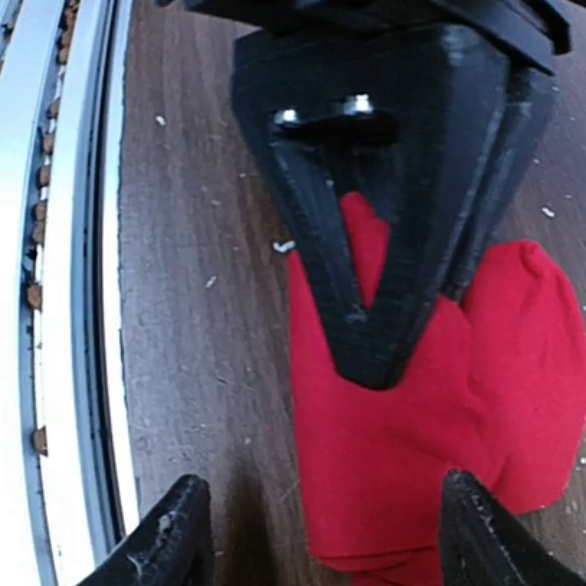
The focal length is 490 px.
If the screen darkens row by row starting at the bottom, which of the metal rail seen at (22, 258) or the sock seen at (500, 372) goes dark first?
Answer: The sock
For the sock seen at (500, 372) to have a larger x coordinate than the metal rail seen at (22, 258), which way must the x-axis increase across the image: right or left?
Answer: Right
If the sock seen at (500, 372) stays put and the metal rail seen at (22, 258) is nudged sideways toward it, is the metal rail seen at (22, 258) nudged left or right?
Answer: Right
